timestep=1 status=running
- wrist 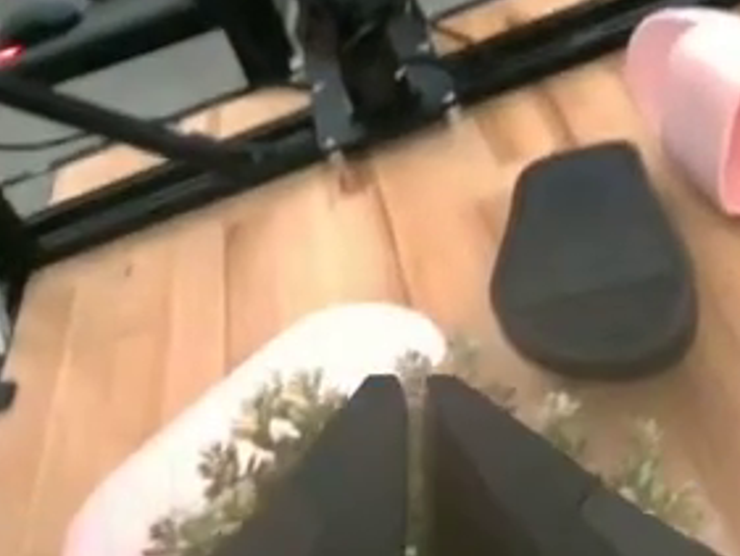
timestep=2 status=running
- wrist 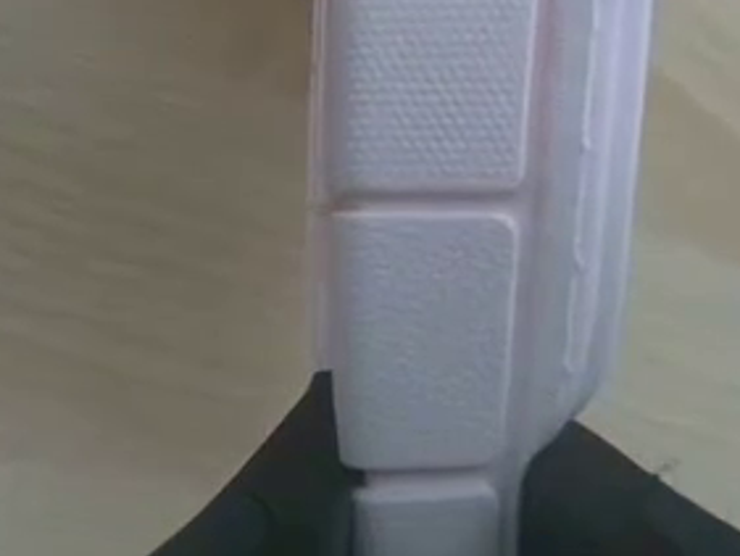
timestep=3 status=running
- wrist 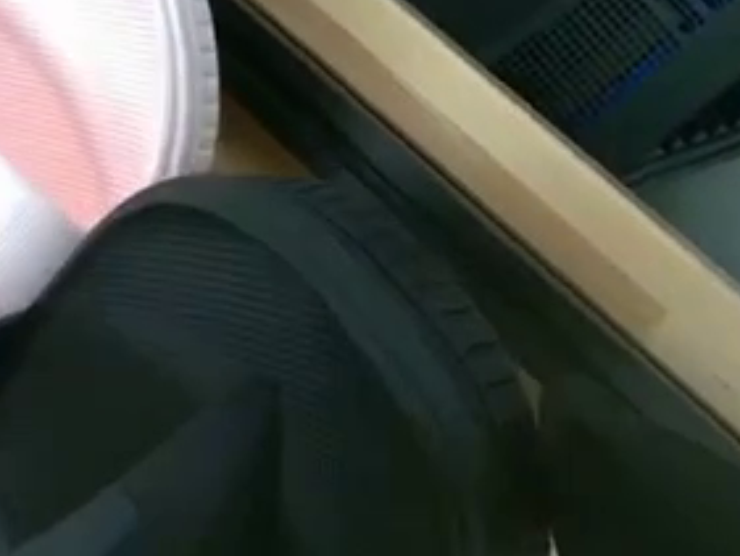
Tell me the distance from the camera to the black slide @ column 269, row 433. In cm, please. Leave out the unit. 9.0
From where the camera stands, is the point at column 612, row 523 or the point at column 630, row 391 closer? point at column 612, row 523
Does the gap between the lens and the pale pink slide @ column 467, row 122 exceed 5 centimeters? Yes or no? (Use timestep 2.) yes
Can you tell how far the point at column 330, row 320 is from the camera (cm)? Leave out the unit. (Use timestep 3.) 11.6
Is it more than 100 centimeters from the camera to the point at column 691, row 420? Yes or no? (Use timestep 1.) no
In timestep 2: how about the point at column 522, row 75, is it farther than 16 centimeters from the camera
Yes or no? no
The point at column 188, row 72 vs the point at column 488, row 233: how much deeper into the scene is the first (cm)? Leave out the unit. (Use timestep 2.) 8.7
